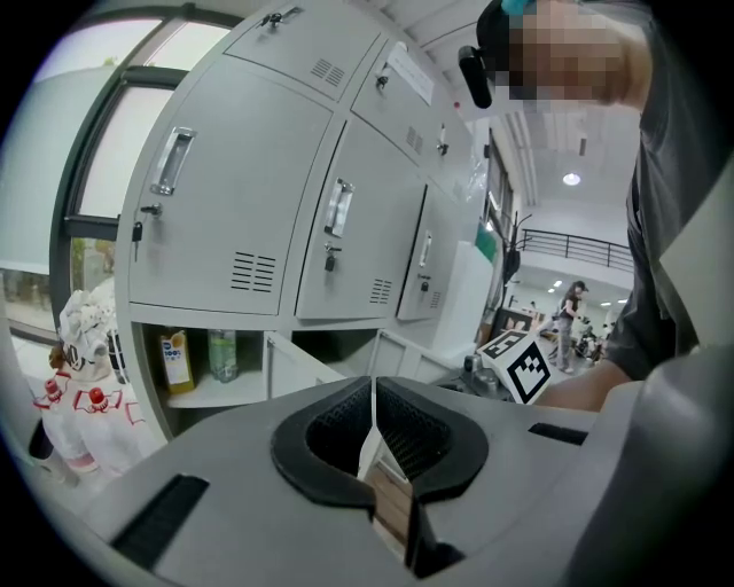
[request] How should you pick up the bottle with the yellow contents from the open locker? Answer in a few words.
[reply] Grip its sides gently, keeping it upright.
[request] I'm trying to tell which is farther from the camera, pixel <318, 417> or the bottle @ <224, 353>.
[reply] The bottle @ <224, 353>
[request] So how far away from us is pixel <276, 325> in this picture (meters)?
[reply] 0.302 metres
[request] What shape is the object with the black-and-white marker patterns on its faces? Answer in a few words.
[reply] A cube, or box shape.
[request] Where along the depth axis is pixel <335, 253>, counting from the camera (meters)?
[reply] 0.329 metres
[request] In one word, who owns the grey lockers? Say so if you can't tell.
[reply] Unknown
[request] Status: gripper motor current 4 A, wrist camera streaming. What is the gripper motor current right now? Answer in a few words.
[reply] 4 A
